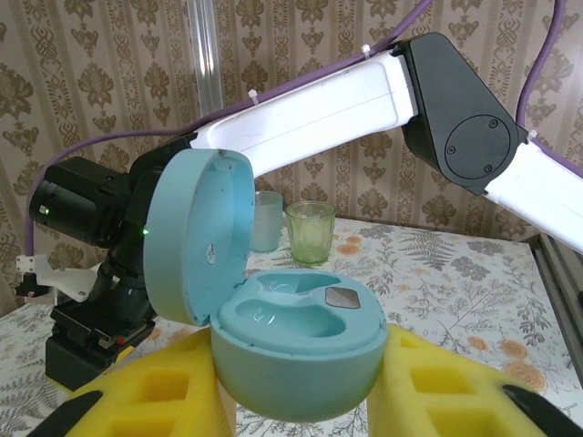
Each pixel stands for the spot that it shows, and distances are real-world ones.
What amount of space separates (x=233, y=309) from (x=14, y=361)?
0.489 m

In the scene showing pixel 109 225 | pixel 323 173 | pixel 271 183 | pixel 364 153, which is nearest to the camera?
pixel 109 225

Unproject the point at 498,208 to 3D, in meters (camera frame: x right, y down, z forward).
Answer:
(0.402, -0.022, 0.694)

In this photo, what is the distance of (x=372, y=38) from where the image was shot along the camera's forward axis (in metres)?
0.677

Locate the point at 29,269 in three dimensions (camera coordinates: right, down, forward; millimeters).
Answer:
(-255, 48, 338)

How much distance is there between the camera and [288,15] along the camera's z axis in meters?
0.724

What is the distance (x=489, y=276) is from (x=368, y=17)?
1.681ft

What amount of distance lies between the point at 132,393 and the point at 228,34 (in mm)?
861

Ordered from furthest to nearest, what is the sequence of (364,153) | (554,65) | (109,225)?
(364,153), (554,65), (109,225)

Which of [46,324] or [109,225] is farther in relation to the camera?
[46,324]

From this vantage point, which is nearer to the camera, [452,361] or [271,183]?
[452,361]

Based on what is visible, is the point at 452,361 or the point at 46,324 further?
the point at 46,324

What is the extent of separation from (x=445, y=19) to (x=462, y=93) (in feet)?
1.559

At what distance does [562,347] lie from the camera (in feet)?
1.342

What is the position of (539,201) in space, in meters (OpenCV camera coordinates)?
(0.215, -0.015, 0.309)

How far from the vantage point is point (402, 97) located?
27.1 centimetres

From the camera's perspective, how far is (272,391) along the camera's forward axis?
6.3 centimetres

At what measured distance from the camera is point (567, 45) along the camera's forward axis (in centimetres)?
57.1

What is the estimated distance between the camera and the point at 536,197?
1.007ft

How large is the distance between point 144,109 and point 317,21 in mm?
388

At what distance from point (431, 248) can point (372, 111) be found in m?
0.429

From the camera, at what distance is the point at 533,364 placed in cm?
38.8

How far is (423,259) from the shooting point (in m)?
0.607
